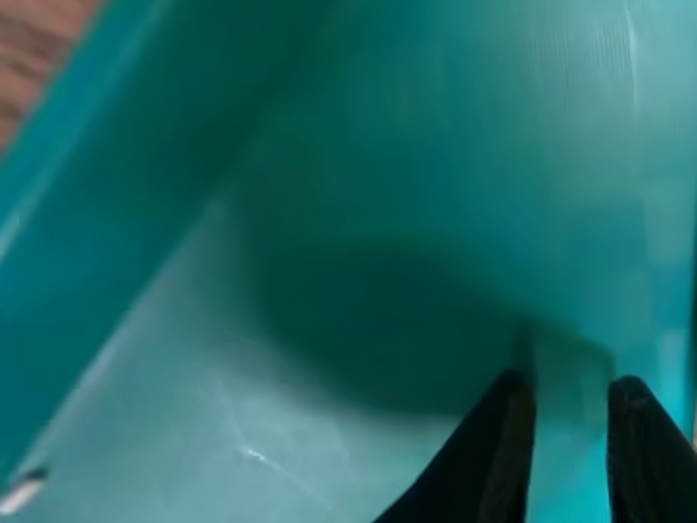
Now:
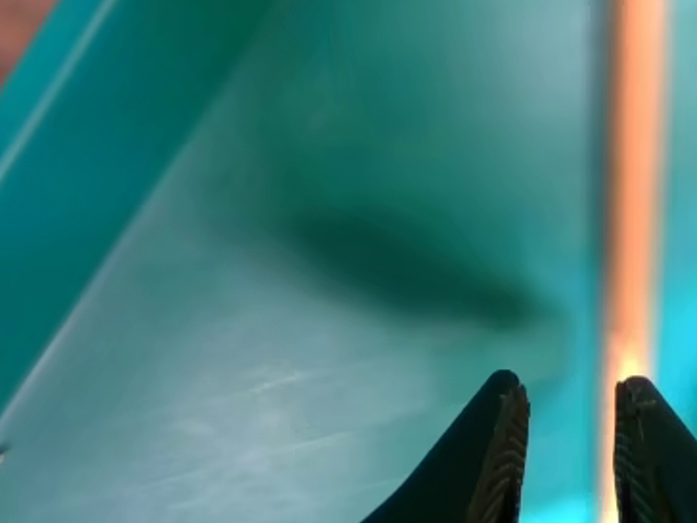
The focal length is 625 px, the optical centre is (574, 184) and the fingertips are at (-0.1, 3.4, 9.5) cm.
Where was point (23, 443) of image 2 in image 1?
[65, 470]
